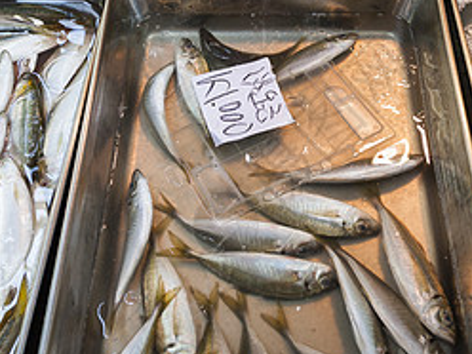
measured distance point x=307, y=59 to the whole fish seen at x=263, y=271 (inches) = 10.4
point x=307, y=59 camera distance (inches) = 27.6
camera range to point x=86, y=303 (inches) = 22.1
which farther the whole fish seen at x=263, y=271 vs the price tag seen at x=240, y=101 = price tag
